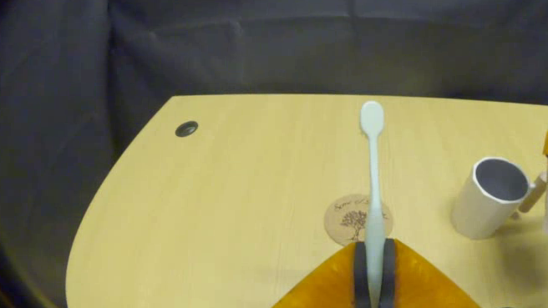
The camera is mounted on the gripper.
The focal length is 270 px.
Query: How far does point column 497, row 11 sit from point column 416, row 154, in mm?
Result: roughly 565 mm
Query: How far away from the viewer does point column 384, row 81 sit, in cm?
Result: Approximately 73.6 cm.
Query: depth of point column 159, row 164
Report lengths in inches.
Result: Approximately 21.0 in.
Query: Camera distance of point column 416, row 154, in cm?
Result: Maybe 43.8 cm.
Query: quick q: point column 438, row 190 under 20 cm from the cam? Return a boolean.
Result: False
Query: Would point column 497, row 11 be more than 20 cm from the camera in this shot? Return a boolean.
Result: True
